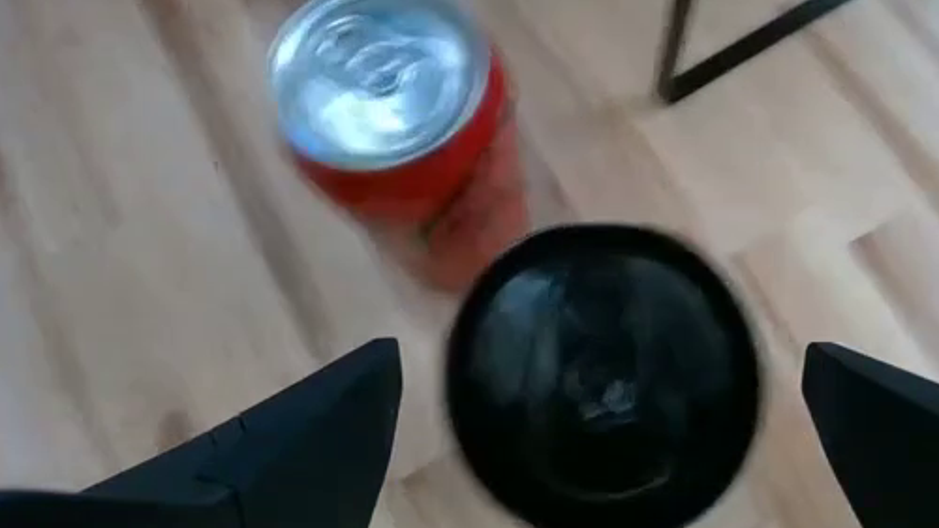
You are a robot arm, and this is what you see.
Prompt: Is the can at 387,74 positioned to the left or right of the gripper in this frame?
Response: Left

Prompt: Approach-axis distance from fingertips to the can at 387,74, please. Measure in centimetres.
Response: 6.2 cm

